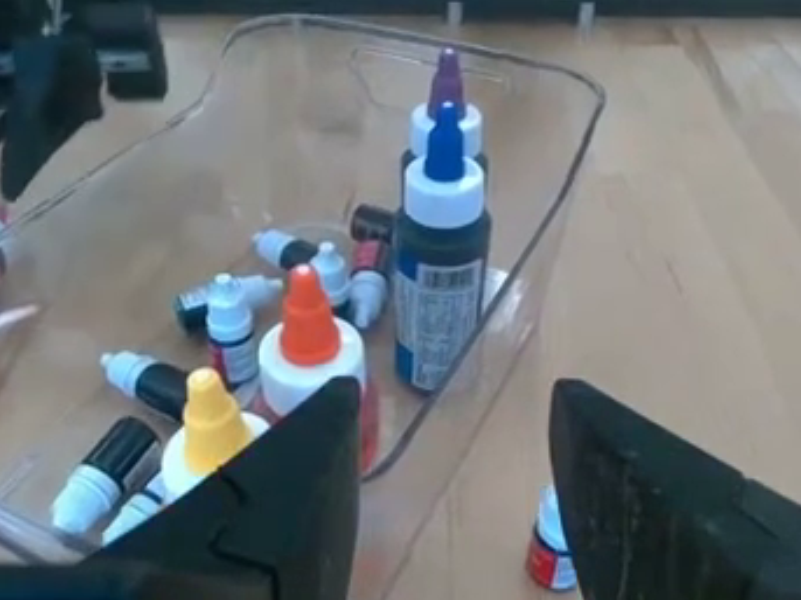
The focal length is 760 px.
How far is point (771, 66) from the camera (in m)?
0.548
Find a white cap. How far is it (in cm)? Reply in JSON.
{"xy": [92, 493], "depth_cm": 25.3}
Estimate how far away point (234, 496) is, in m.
0.069
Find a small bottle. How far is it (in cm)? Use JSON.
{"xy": [547, 559], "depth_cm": 23.7}
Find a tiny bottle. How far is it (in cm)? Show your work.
Pixel: (232, 318)
Endpoints: (225, 273), (236, 387)
Apparent span = √((236 - 225)² + (387 - 273)²) = 115 px
Real span ≈ 4.7 cm
Depth = focal length · real span / apparent span = 760 · 4.7 / 115 = 31.1 cm
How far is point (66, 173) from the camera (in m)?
0.446
